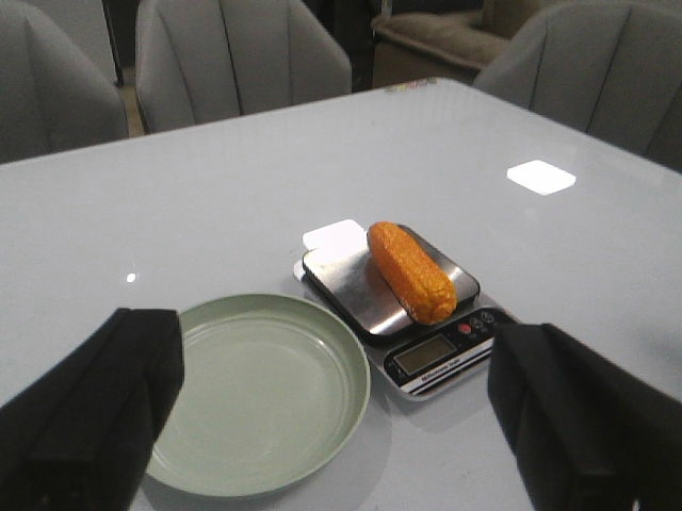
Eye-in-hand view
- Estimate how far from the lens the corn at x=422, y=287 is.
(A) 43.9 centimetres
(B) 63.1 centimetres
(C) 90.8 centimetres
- A
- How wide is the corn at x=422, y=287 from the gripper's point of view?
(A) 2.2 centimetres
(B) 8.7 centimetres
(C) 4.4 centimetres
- C
